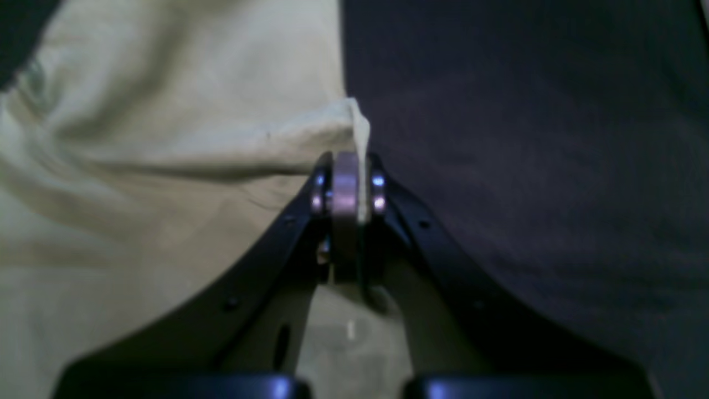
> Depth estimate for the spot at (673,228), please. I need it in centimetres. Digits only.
17.9
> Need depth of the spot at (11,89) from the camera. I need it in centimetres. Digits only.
16.1
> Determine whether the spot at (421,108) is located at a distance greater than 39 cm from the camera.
no
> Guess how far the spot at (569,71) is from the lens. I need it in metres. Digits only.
0.179
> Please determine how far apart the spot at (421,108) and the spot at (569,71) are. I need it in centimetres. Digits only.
9.2
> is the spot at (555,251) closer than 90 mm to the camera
no
